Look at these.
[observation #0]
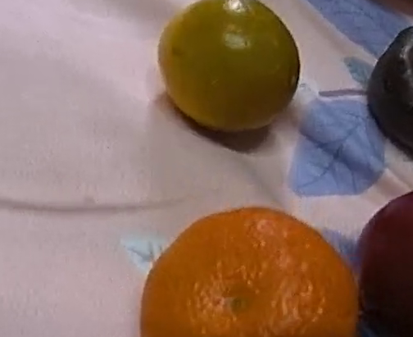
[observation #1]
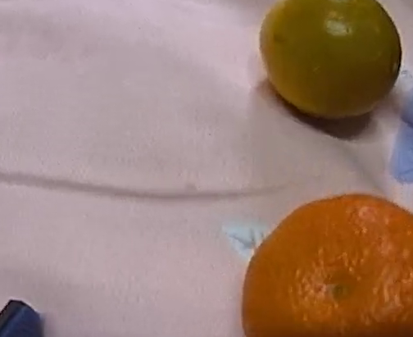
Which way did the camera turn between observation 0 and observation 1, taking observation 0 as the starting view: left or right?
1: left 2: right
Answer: 1
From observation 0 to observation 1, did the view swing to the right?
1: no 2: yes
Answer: 1
